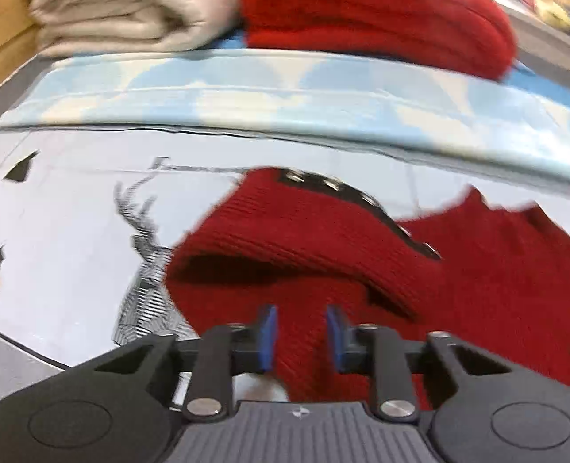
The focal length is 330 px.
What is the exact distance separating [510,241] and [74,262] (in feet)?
1.500

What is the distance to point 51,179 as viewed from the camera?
351 mm

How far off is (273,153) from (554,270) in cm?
35.5

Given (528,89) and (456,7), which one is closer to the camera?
(456,7)

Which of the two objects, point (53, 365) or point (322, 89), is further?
point (322, 89)

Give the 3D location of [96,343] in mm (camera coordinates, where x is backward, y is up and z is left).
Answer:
(-237, -94, 162)

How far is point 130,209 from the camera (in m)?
0.325

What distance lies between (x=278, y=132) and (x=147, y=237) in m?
0.212

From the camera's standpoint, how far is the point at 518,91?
0.529m

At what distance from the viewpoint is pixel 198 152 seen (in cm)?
38.2

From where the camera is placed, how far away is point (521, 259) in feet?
0.930

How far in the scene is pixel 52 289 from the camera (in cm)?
26.3

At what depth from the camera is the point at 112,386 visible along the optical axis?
63 mm

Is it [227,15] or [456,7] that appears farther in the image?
[227,15]

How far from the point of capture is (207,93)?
46.2 cm

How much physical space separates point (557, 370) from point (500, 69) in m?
0.598

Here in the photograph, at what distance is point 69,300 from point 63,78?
1.755 feet

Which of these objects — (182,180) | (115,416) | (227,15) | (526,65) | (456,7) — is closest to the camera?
(115,416)

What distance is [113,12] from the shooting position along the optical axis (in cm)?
51.5

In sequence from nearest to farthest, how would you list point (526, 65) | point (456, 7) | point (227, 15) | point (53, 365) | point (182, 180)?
point (53, 365)
point (182, 180)
point (456, 7)
point (227, 15)
point (526, 65)

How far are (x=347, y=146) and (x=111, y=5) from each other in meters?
0.591

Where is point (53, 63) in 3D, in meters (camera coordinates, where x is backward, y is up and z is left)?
(-0.569, 0.398, 0.562)

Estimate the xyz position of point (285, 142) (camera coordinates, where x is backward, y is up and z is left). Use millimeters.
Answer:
(-395, 109, 0)
